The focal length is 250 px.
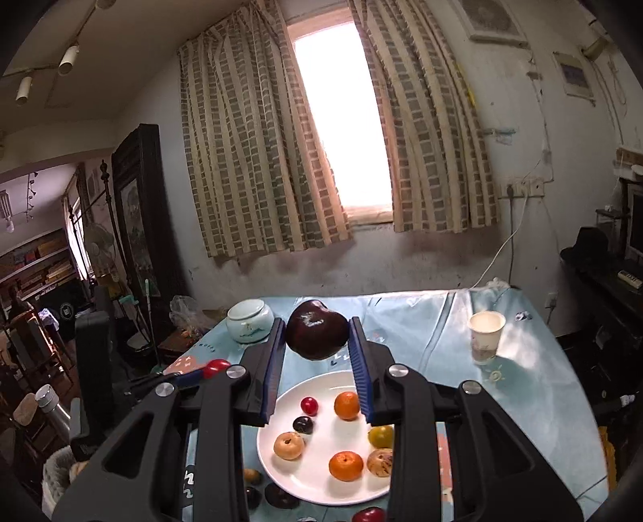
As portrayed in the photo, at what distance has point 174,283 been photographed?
1.56 m

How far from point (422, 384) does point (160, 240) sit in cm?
178.3

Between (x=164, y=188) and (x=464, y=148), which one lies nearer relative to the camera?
(x=464, y=148)

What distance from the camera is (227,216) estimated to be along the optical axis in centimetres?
125.4

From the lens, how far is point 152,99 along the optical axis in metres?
1.25

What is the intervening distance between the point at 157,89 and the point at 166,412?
2.11 metres

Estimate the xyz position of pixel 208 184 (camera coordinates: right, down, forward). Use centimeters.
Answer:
(-62.6, -44.4, 126.8)

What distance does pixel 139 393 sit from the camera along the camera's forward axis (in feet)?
0.52

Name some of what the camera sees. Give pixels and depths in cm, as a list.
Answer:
- dark purple fruit (317, 335): 11.4 cm
- small red fruit (309, 405): 35.8 cm
- striped pale fruit (380, 463): 22.3 cm
- worktop (517, 362): 31.1 cm
- small dark fruit (302, 425): 32.1 cm
- yellow-green fruit (380, 435): 26.7 cm

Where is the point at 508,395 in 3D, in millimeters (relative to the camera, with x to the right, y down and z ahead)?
(306, 215, 265)

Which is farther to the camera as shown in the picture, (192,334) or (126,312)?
(126,312)

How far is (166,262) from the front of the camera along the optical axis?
1500mm

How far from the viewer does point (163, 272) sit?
147.5 centimetres

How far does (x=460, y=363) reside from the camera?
38.5 centimetres

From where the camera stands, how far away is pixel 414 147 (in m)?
0.82

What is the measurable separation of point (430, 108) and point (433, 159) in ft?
0.68

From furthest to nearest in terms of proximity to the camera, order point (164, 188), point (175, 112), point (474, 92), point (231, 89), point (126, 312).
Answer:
1. point (126, 312)
2. point (164, 188)
3. point (175, 112)
4. point (231, 89)
5. point (474, 92)

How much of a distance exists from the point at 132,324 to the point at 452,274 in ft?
10.20
